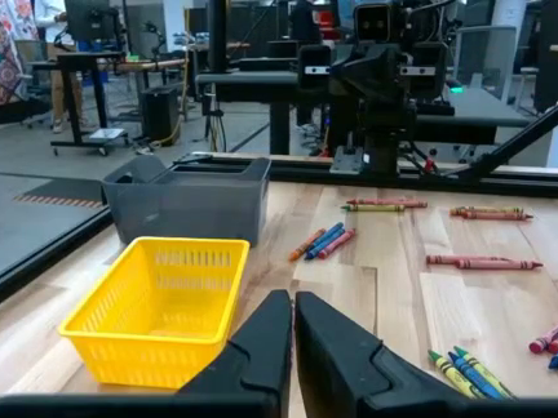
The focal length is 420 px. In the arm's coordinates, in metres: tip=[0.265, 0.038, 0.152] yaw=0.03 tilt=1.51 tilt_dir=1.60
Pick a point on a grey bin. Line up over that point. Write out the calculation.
Grey bin: at (167, 201)
Spot straight below the gripper: below the picture
Gap right in the picture ≈ -0.115 m
Gap up in the picture ≈ 0.370 m
Picture right, in the arm's axes = (cos(yaw), sin(yaw)) = (cos(0.03), sin(0.03)) = (1.000, 0.030)
Picture up, in the arm's axes = (-sin(yaw), cos(yaw)) = (-0.030, 1.000)
Move = gap right × picture right + gap up × picture up = -0.115 × (1.000, 0.030) + 0.370 × (-0.030, 1.000) = (-0.126, 0.367) m
Target = tip + move = (0.265, 0.038) + (-0.126, 0.367) = (0.139, 0.405) m
Length of the move = √((-0.126)² + 0.367²) = 0.388 m
Lined up to begin with (within 0.02 m)? 0.388 ≥ 0.02, so no
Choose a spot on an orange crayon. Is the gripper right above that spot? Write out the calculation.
Orange crayon: at (305, 247)
Spot straight below the gripper: below the picture
Gap right in the picture ≈ 0.047 m
Gap up in the picture ≈ 0.363 m
Picture right, in the arm's axes = (cos(yaw), sin(yaw)) = (cos(0.03), sin(0.03)) = (1.000, 0.030)
Picture up, in the arm's axes = (-sin(yaw), cos(yaw)) = (-0.030, 1.000)
Move = gap right × picture right + gap up × picture up = 0.047 × (1.000, 0.030) + 0.363 × (-0.030, 1.000) = (0.036, 0.364) m
Target = tip + move = (0.265, 0.038) + (0.036, 0.364) = (0.301, 0.402) m
Length of the move = √(0.036² + 0.364²) = 0.366 m
Lined up (within 0.02 m)? 0.366 ≥ 0.02, so no
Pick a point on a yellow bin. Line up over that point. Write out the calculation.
Yellow bin: at (153, 314)
Spot straight below the gripper: below the picture
Gap right in the picture ≈ -0.108 m
Gap up in the picture ≈ 0.235 m
Picture right, in the arm's axes = (cos(yaw), sin(yaw)) = (cos(0.03), sin(0.03)) = (1.000, 0.030)
Picture up, in the arm's axes = (-sin(yaw), cos(yaw)) = (-0.030, 1.000)
Move = gap right × picture right + gap up × picture up = -0.108 × (1.000, 0.030) + 0.235 × (-0.030, 1.000) = (-0.115, 0.232) m
Target = tip + move = (0.265, 0.038) + (-0.115, 0.232) = (0.150, 0.270) m
Length of the move = √((-0.115)² + 0.232²) = 0.259 m
Lined up to begin with (within 0.02 m)? 0.259 ≥ 0.02, so no
